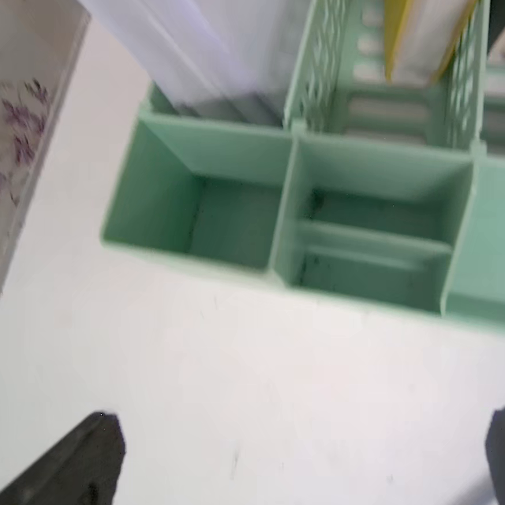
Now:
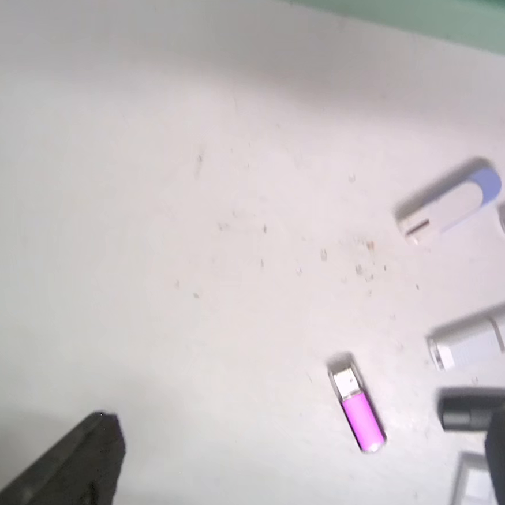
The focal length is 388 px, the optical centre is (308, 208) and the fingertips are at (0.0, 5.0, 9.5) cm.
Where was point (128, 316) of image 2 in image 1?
out of view
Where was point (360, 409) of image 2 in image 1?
out of view
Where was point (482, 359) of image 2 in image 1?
out of view
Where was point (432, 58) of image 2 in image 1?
[453, 347]
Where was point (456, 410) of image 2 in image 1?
out of view
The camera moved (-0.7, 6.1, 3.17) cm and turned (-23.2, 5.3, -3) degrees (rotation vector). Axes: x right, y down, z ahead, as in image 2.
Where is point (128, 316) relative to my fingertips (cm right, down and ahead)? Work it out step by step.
Same point in image 1: out of view, so can't triangulate
Estimated depth ≈ 23.4 cm
Right of the camera ≈ -10.8 cm
Down from the camera ≈ 6.1 cm
Offset = (right, down, depth) − fingertips = (-10.8, 6.1, 23.4) − (0.0, 5.0, 9.5) = (-10.8, 1.1, 13.9) cm
Between the fingers? no
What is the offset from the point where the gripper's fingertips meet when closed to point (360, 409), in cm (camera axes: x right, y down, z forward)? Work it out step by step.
Same point in image 1: out of view, so can't triangulate
Estimated depth ≈ 22.6 cm
Right of the camera ≈ 3.0 cm
Down from the camera ≈ 11.0 cm
Offset = (right, down, depth) − fingertips = (3.0, 11.0, 22.6) − (0.0, 5.0, 9.5) = (3.0, 6.0, 13.1) cm
Between the fingers? no
